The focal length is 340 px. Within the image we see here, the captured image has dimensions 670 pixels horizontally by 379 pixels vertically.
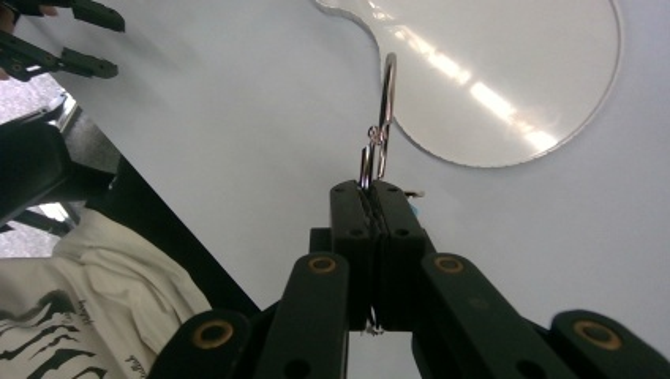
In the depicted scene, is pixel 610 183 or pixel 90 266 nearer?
pixel 610 183

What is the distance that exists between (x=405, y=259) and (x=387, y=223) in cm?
1.1

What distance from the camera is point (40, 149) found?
1.483 feet

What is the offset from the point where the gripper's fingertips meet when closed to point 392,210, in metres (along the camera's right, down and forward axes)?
(0.007, -0.001, -0.019)

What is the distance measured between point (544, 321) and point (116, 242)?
504 millimetres

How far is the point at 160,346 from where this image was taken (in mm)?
429

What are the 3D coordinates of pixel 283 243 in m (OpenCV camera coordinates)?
(-0.050, 0.054, 0.341)

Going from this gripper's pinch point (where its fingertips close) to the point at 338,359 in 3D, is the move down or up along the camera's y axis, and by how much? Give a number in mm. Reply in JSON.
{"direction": "down", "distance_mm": 17}

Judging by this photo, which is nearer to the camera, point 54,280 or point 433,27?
point 433,27

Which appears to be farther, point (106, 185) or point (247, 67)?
point (106, 185)

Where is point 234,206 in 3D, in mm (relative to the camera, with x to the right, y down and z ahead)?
(-102, 17, 353)

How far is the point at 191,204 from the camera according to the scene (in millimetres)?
368

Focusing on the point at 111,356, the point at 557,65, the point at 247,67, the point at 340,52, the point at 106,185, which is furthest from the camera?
the point at 106,185

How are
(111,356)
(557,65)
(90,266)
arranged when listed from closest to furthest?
(557,65), (111,356), (90,266)

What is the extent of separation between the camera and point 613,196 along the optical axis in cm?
25.7

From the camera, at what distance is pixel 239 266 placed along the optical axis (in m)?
0.358

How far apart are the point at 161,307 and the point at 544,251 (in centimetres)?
42.8

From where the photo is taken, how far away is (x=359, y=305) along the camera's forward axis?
3.30 inches

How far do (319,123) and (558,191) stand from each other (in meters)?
0.206

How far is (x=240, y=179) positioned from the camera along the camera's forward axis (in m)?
0.348

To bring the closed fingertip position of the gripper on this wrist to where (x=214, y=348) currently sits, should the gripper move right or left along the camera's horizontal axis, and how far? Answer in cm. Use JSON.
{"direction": "left", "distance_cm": 2.7}

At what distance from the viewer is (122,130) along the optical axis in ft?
1.271

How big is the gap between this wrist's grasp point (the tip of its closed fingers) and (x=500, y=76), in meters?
0.212

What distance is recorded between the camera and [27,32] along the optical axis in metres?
0.416

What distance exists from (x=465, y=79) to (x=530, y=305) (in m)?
0.191

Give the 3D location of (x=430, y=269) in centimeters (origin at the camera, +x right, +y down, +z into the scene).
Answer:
(2.0, 1.7, 7.1)

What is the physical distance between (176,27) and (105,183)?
1.138 ft
